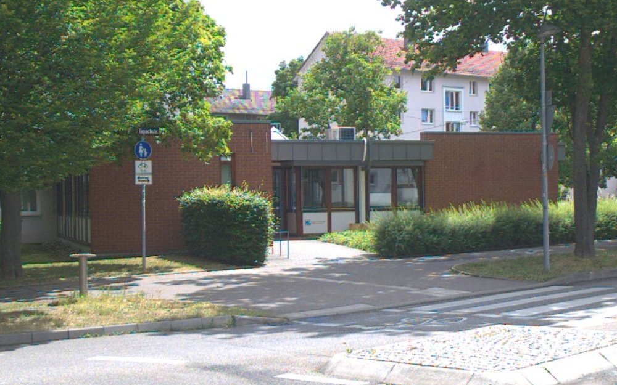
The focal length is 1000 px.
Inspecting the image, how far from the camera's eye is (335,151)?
1354 inches

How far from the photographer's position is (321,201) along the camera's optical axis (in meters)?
38.5

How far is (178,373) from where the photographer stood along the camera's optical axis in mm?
10753

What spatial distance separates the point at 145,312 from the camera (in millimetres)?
16883

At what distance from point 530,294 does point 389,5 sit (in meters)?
7.66

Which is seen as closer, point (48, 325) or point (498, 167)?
point (48, 325)

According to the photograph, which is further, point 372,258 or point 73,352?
point 372,258

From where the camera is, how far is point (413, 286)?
19.8 m

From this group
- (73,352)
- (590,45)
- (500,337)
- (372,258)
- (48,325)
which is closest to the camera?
(500,337)

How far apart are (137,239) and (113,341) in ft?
49.5

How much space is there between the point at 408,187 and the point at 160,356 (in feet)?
89.8

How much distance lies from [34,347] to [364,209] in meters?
22.2

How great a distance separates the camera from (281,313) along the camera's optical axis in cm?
1680

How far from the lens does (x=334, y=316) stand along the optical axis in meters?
16.6

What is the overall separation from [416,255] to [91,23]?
1504 cm

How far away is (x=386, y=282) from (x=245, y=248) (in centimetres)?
524

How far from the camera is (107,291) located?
61.0 feet

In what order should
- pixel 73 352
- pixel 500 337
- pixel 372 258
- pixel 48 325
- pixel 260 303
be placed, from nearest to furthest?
1. pixel 500 337
2. pixel 73 352
3. pixel 48 325
4. pixel 260 303
5. pixel 372 258

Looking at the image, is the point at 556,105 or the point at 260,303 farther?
the point at 556,105

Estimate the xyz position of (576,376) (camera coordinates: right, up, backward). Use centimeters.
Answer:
(258, -169, -947)

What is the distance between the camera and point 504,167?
122ft

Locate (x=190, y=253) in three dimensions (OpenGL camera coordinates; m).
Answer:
(-3.40, -1.69, -28.98)

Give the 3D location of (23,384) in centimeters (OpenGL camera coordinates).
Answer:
(-295, -190, -1048)
